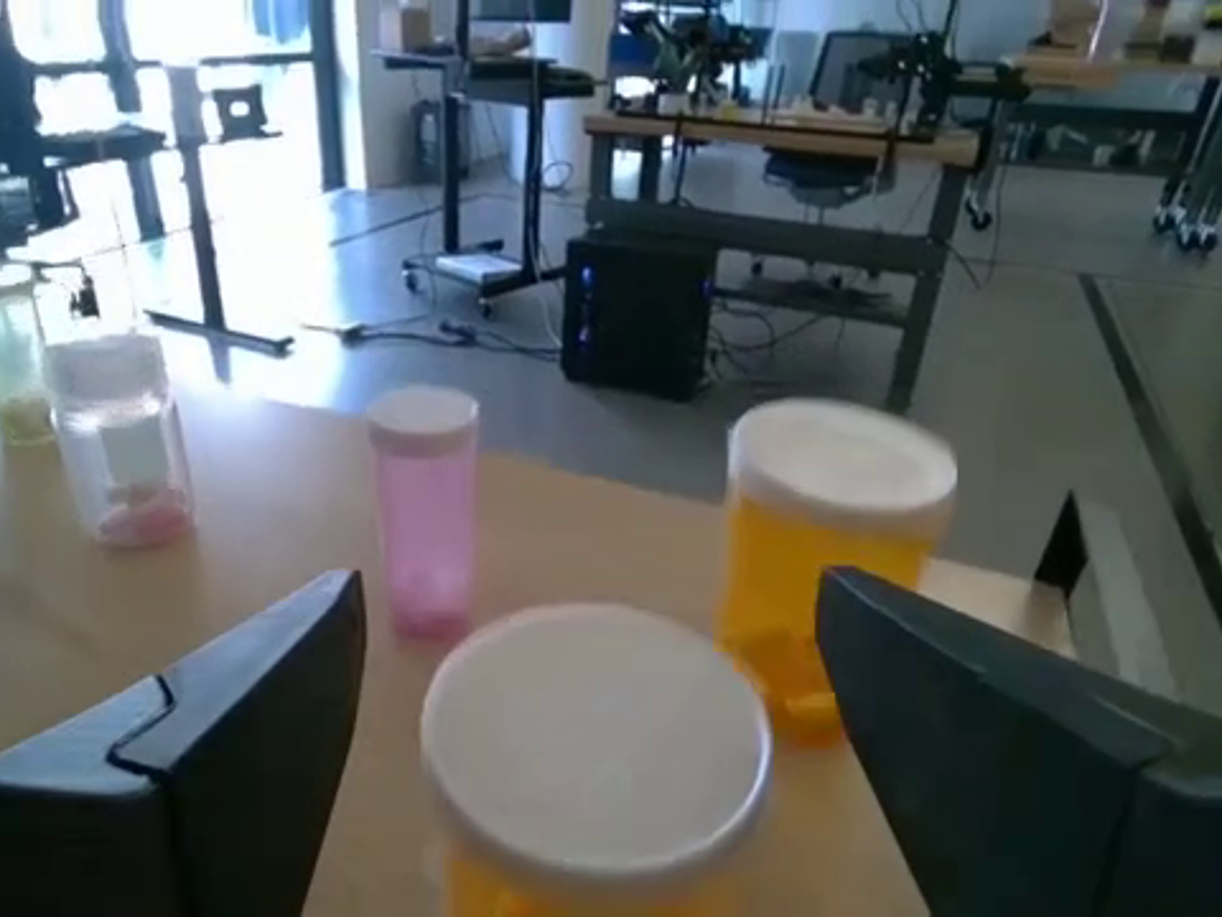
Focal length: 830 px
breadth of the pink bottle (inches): 0.9
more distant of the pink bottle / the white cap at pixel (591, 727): pink bottle
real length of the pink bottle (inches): 2.6
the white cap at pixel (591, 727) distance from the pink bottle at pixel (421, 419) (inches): 4.1
